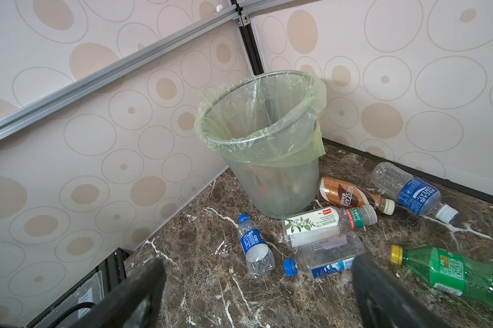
> How far is the green bottle at pixel (487, 276) from the tool's pointing line, up or down, in the wrist camera image?
1) up by 19.3 centimetres
2) down by 19.3 centimetres
2) down by 19.3 centimetres
> Measure how far the brown bottle at pixel (342, 193) is from the gripper's fingertips.
1) 23.0 centimetres
2) 41.7 centimetres
3) 12.7 centimetres
2) 41.7 centimetres
> Checking: how far is the green bottle at pixel (487, 276) from my camera right now?
1) 3.9 centimetres
2) 14.8 centimetres
3) 7.6 centimetres
4) 28.9 centimetres
4) 28.9 centimetres
> Measure the sideways offset of the green bottle at pixel (487, 276) from the jaws.
1) right by 34.6 centimetres
2) left by 34.6 centimetres
1) right by 34.6 centimetres
